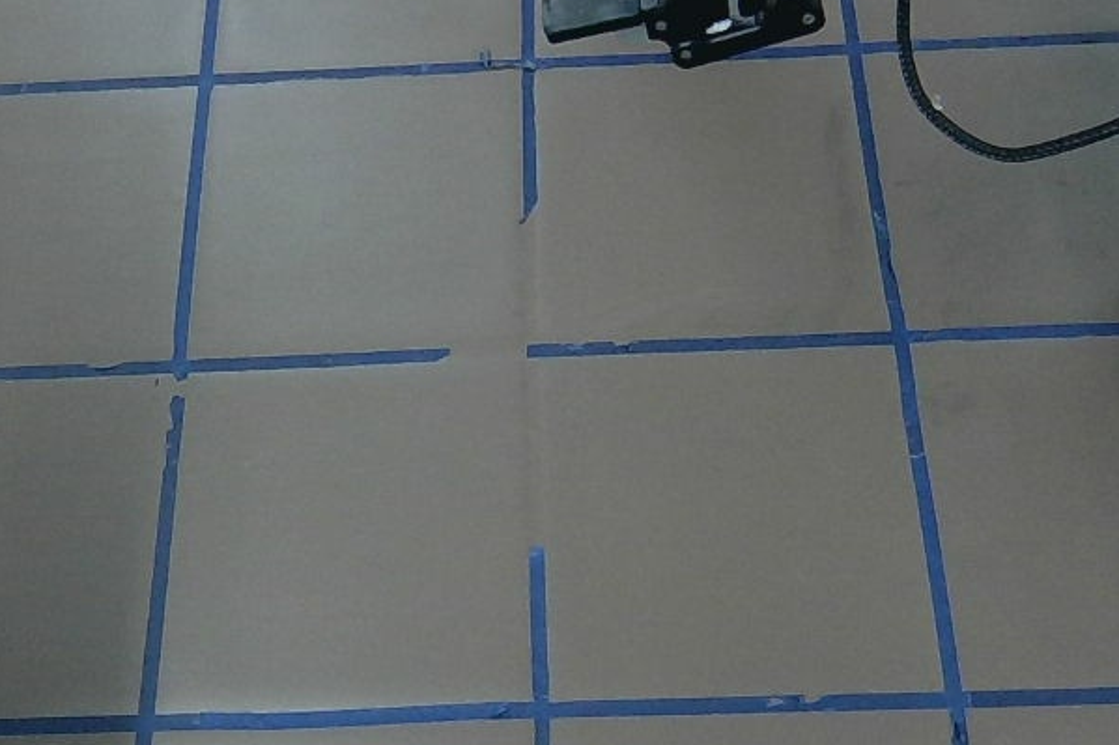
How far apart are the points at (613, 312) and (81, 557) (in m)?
0.39
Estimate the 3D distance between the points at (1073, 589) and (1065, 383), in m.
0.14
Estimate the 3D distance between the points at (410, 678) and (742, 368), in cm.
29.7
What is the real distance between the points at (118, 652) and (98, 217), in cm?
32.1
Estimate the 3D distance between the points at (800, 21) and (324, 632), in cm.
48.7
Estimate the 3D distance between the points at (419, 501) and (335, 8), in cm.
41.3
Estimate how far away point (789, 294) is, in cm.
89.6
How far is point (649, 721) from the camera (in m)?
0.78
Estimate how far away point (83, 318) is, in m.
0.91
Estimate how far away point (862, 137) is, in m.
0.94
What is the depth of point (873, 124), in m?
0.94
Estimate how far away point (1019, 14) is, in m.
0.98
